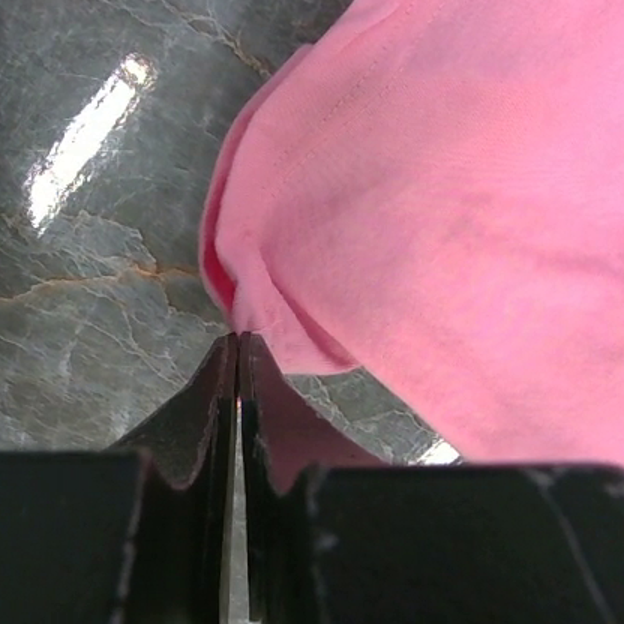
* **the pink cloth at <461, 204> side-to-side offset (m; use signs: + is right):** 0.064
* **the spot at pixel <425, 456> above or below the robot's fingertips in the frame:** below
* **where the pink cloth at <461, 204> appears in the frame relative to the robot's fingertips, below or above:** above
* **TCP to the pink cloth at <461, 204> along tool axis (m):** 0.042
